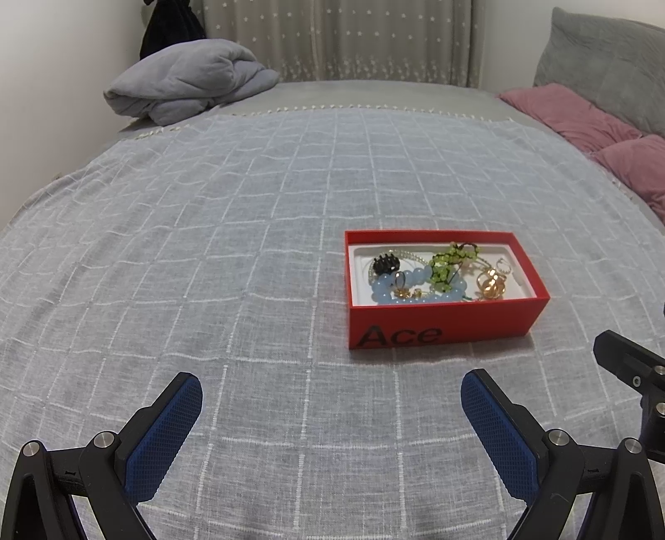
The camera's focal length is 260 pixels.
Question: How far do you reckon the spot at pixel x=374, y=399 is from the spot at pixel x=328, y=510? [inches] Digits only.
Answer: 3.4

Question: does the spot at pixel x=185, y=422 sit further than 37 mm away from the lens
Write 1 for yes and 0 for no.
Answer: 1

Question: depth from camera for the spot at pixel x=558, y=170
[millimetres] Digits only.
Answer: 493

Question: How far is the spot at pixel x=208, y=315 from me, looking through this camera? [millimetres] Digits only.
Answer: 252

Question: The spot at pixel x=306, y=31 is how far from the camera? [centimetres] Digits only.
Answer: 158.3

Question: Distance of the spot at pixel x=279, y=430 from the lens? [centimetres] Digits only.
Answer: 18.3

